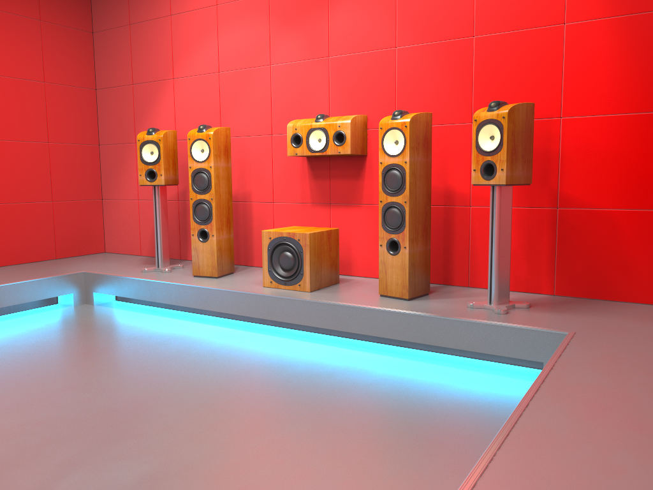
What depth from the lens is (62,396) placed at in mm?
2463

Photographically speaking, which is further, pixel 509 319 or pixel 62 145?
pixel 62 145

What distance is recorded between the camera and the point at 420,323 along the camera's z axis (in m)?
2.84

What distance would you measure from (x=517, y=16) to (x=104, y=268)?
133 inches

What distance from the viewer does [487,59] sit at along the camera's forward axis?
10.8ft

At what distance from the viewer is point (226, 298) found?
3.52 metres

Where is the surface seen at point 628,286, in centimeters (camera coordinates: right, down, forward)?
(162, 22, 304)

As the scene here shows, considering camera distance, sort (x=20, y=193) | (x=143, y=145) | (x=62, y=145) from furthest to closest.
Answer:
1. (x=62, y=145)
2. (x=20, y=193)
3. (x=143, y=145)

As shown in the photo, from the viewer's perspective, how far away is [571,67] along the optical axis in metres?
3.07

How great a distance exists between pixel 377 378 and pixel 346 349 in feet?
1.57

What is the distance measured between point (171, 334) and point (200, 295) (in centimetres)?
33

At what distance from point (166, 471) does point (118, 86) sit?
13.3 feet

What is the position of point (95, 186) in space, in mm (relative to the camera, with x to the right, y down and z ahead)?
(-2132, -538, 5215)

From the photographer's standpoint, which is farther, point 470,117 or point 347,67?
point 347,67

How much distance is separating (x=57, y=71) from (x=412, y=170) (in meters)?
3.46

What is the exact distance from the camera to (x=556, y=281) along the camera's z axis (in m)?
3.23

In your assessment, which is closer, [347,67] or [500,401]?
[500,401]

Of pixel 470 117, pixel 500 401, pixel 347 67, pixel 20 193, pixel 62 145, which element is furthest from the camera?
pixel 62 145

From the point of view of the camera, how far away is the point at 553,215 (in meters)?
3.20

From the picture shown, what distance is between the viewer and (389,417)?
87.2 inches

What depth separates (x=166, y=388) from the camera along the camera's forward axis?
255 cm

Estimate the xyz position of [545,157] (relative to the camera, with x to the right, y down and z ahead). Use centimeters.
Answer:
(124, -49, 319)

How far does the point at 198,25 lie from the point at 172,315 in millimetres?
2277
